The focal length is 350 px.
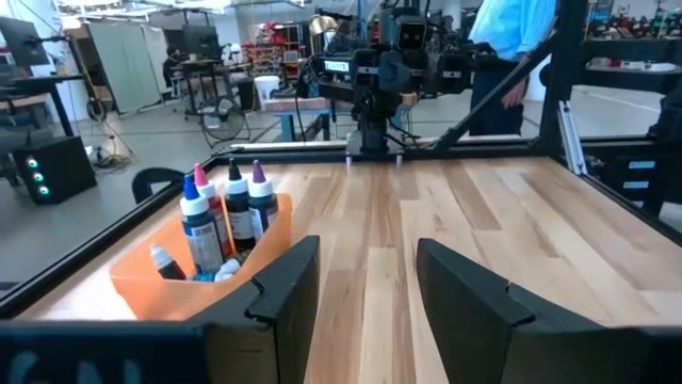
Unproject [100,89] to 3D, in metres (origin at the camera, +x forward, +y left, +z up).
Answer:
(4.069, 2.891, 1.261)

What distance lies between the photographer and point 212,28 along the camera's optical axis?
4.247m

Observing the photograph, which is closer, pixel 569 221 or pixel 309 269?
pixel 309 269

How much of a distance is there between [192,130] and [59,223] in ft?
6.788

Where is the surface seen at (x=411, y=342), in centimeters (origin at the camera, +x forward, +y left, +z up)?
(29.6, -5.9, -12.7)

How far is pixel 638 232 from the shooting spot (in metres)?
0.431

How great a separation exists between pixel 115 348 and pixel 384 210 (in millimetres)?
505

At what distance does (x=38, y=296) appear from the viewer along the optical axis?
1.251 ft

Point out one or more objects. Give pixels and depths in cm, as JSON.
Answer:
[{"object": "bottles", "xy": [241, 217], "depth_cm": 41.8}]

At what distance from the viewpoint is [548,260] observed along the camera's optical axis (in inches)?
15.30

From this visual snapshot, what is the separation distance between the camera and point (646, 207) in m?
0.742

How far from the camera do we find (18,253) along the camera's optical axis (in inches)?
85.30

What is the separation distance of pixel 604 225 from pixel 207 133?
4.071 meters

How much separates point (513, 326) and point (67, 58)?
16.289ft

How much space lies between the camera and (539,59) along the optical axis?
0.664 m

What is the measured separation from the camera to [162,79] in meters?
4.554

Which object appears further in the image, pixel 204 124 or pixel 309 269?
pixel 204 124

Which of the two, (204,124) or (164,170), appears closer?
(164,170)
